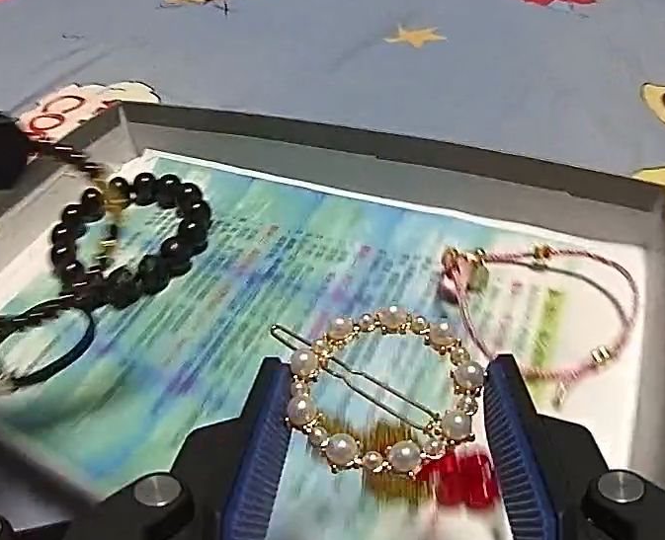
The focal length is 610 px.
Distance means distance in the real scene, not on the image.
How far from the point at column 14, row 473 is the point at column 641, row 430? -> 21.4 centimetres
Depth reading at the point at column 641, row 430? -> 17.4 centimetres
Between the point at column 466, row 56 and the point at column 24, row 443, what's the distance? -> 38.3 centimetres
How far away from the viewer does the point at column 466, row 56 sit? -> 41.9 centimetres
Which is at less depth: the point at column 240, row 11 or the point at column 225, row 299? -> The point at column 225, row 299
